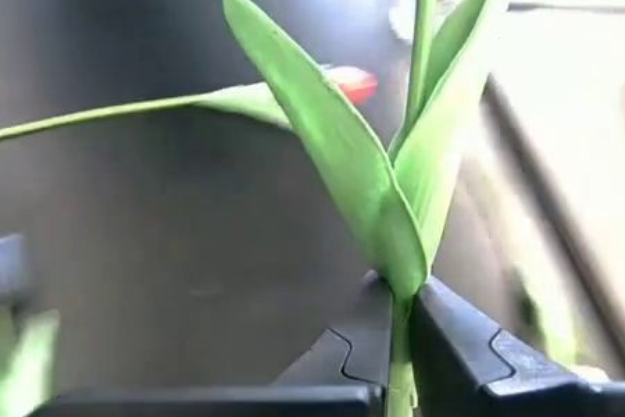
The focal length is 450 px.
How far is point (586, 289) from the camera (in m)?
0.508
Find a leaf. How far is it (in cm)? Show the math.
Pixel: (331, 127)
Edges: (303, 140), (354, 110)
Span in pixels = √((354 - 303)² + (140 - 110)²) = 59 px
Physical span ≈ 1.3 cm
Depth = focal length × physical span / span in pixels = 450 × 1.3 / 59 = 9.9 cm
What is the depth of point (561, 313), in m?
0.483
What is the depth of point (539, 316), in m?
0.464
